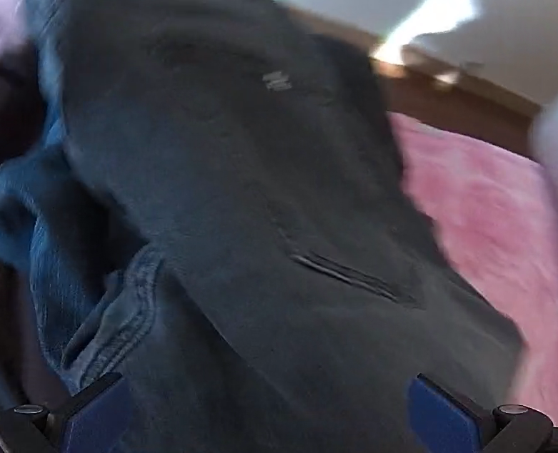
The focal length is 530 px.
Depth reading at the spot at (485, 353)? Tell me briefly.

26 cm from the camera.

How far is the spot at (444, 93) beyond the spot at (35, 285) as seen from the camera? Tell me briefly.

141 cm, approximately.

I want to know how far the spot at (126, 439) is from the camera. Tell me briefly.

19 cm.

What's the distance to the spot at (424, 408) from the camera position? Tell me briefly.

About 12 cm from the camera.

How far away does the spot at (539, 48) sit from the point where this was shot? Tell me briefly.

About 153 cm.

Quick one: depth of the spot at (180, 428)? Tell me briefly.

I'd say 19 cm.

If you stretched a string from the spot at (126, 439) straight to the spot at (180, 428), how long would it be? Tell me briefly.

2 cm

